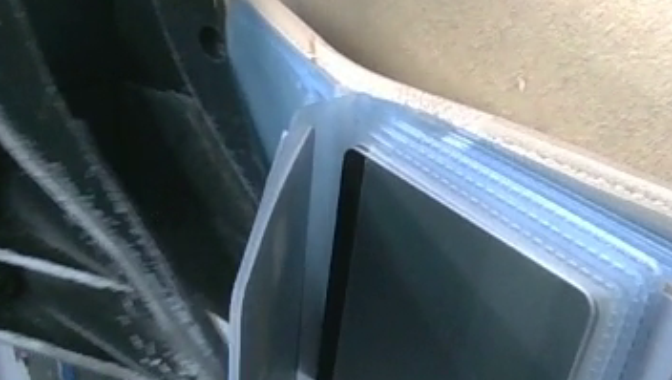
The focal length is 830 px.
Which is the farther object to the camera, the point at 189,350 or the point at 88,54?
the point at 88,54

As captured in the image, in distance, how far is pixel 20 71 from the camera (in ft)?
0.541

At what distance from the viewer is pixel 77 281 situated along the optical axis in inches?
7.47

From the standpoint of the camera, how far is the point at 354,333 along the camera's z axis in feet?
0.517

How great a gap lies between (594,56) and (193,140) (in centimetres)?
8.7

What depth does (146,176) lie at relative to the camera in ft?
0.670

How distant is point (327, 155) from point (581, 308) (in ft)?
0.177

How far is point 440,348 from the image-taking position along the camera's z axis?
0.143 meters

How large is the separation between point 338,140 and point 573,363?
5.6cm

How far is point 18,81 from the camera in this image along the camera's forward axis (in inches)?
6.47

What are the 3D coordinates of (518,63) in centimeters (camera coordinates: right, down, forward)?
(3.8, -2.6, 18.4)

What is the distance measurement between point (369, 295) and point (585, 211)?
41mm

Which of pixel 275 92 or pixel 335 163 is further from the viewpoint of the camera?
pixel 275 92

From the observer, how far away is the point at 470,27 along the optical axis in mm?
195

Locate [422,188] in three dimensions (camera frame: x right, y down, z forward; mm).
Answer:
(14, 0, 141)

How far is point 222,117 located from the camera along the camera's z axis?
194 millimetres

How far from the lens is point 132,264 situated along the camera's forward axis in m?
0.169

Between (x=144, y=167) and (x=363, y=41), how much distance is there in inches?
2.66

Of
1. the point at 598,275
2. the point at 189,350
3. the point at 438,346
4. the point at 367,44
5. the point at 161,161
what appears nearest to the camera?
the point at 598,275

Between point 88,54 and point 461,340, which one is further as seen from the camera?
point 88,54

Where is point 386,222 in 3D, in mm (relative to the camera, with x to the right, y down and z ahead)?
(8, 6, 147)

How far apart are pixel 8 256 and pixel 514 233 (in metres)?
0.119

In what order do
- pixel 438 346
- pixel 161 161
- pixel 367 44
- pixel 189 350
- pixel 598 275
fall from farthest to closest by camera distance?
pixel 367 44
pixel 161 161
pixel 189 350
pixel 438 346
pixel 598 275
